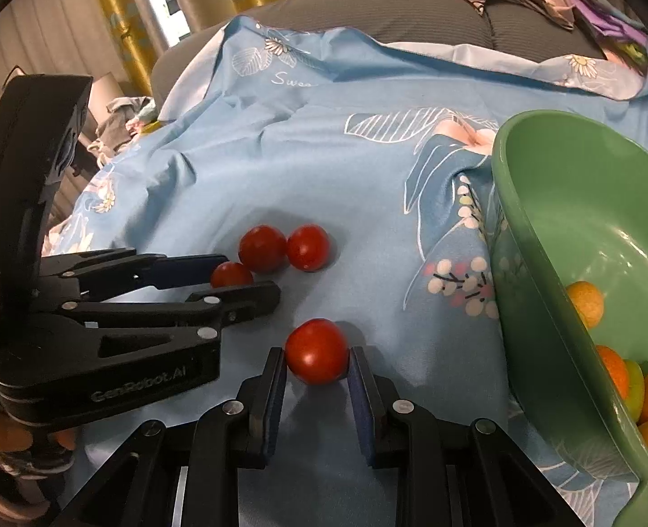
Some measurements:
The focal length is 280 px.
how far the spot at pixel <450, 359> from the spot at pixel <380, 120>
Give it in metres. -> 0.205 metres
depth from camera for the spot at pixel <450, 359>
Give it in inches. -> 3.7 inches
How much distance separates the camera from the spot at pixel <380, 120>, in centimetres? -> 21.9 centimetres
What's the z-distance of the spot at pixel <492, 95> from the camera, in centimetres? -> 28.9 centimetres
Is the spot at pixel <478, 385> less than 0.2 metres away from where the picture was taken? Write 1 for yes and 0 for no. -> 1
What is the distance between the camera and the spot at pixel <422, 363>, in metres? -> 0.104 metres
